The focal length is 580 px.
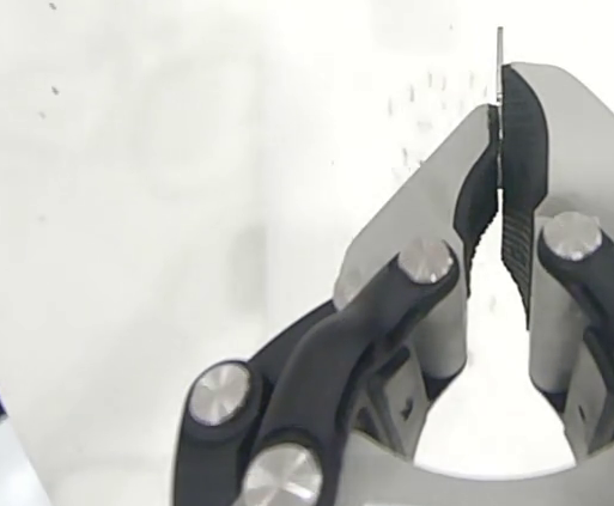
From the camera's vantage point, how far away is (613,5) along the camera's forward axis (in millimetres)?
255

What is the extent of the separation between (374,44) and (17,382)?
0.228 meters

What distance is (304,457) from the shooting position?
0.235ft

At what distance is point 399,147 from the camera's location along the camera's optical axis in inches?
10.81

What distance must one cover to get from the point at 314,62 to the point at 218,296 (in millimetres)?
119

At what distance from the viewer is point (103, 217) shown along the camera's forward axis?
11.86 inches

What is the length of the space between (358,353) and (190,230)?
8.94 inches

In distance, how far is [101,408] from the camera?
1.022 ft

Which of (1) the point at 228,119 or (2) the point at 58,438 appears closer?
(1) the point at 228,119

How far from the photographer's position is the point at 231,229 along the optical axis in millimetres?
292

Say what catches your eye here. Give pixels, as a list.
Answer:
- key [500, 56]

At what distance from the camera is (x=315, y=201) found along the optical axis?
11.14 inches

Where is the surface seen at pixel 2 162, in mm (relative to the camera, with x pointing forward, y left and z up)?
(306, 141, 44)

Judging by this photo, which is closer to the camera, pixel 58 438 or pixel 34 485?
pixel 58 438

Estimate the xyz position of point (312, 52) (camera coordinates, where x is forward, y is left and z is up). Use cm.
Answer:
(27.6, -0.1, 9.7)

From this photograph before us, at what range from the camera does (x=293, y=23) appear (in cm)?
27.6

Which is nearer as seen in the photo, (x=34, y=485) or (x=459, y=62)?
(x=459, y=62)

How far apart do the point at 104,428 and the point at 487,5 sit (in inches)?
10.71
